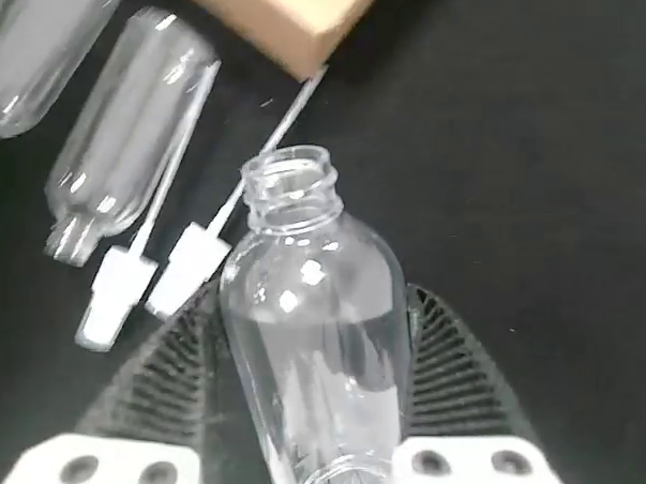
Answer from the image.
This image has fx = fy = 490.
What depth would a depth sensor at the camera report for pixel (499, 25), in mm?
271

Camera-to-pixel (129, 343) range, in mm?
239

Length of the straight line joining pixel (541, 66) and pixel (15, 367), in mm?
314

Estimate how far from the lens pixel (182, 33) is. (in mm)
227

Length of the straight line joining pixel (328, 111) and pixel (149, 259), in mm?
119

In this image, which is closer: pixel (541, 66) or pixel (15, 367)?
pixel (15, 367)

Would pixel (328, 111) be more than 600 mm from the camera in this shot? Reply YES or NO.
NO

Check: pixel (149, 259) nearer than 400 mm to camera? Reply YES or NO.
YES

